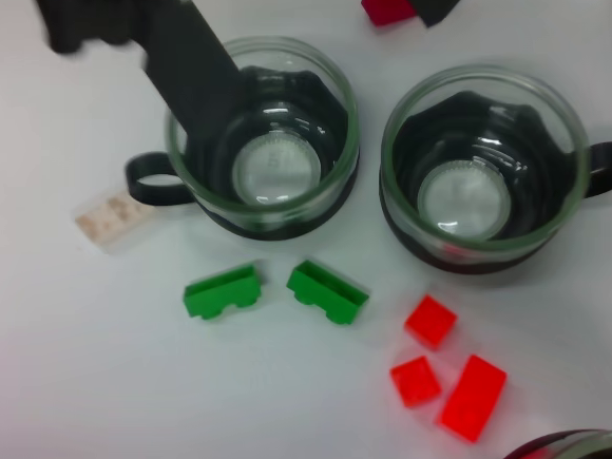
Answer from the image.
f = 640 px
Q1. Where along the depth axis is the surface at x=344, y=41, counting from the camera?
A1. Somewhere near 30.8 cm.

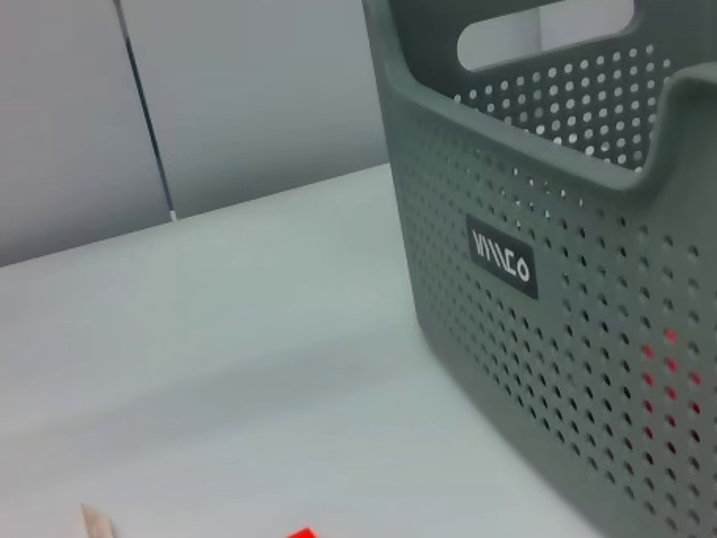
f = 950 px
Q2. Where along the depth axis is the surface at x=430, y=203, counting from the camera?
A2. Somewhere near 44.0 cm.

